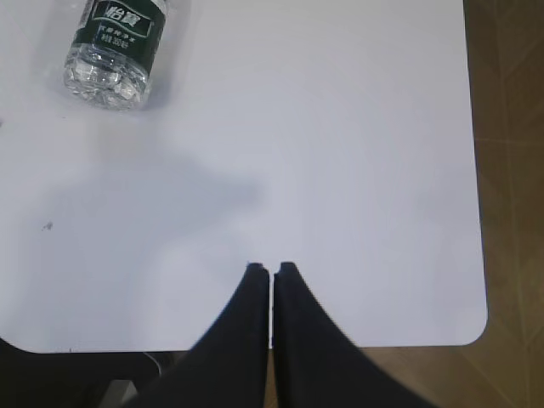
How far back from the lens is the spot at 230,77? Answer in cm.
about 39.0 cm
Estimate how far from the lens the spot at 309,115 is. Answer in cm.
about 39.8 cm
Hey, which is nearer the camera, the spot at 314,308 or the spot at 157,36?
the spot at 314,308
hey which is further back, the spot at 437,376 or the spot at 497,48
the spot at 497,48
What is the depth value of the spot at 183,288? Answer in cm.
about 35.0 cm
